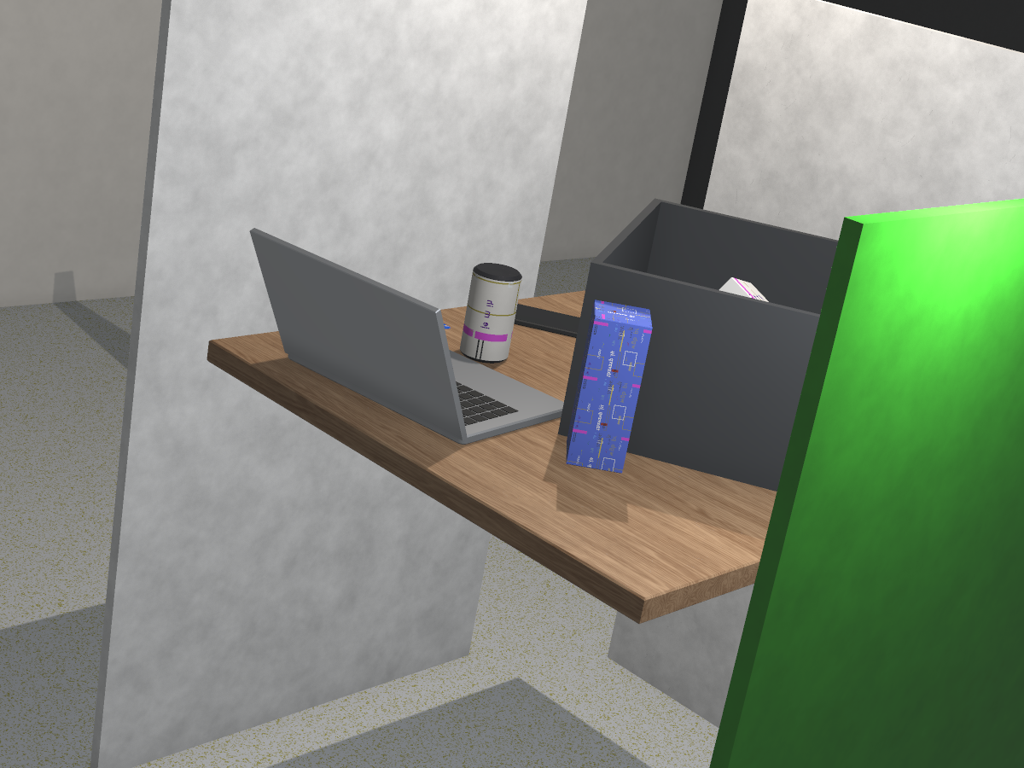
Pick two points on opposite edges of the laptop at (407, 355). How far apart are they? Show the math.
Real size ~ 37.8 cm
Opposite edges: (265, 284), (541, 422)
Apparent size = sqrt((541 - 265)**2 + (422 - 284)**2) = 309 px
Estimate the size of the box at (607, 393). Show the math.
Real size ~ 19.3 cm
Opposite edges: (593, 468), (625, 304)
Apparent size = sqrt((625 - 593)**2 + (468 - 304)**2) = 167 px
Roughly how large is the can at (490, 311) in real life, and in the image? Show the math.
Real size ~ 13.3 cm
Opposite edges: (481, 362), (499, 263)
Apparent size = sqrt((499 - 481)**2 + (362 - 263)**2) = 101 px
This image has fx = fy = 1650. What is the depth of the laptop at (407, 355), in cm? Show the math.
Depth = focal length * real size / apparent size = 1650 * 37.8 / 309 = 201.8 cm
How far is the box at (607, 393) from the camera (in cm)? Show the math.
Depth = focal length * real size / apparent size = 1650 * 19.3 / 167 = 190.7 cm
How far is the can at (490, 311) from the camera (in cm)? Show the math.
Depth = focal length * real size / apparent size = 1650 * 13.3 / 101 = 217.3 cm
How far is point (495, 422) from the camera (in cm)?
197.6
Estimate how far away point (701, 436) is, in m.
1.960
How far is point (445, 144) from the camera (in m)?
2.477
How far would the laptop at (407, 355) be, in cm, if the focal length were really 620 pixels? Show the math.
Depth = focal length * real size / apparent size = 620 * 37.8 / 309 = 75.8 cm
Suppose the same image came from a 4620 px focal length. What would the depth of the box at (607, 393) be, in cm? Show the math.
Depth = focal length * real size / apparent size = 4620 * 19.3 / 167 = 533.9 cm
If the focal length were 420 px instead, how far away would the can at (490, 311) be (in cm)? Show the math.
Depth = focal length * real size / apparent size = 420 * 13.3 / 101 = 55.3 cm
